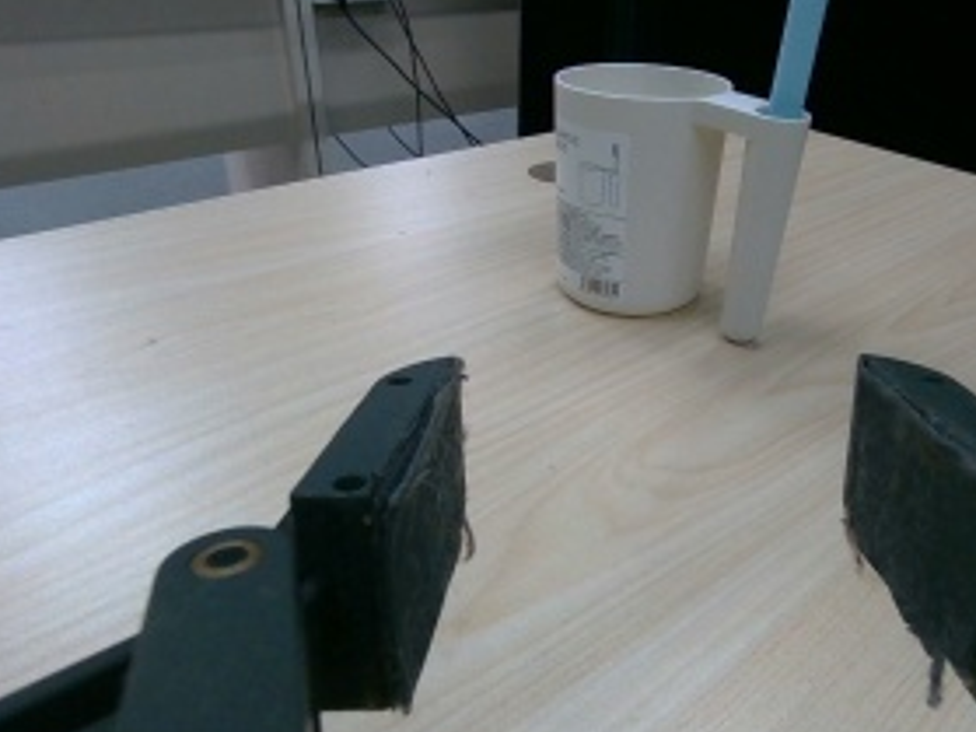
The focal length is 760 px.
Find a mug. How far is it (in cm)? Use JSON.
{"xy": [638, 183], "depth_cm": 30.8}
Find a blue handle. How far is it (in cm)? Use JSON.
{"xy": [806, 19], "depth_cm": 27.3}
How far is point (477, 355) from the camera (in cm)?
31.4
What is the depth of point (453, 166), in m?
0.53
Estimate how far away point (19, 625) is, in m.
0.19
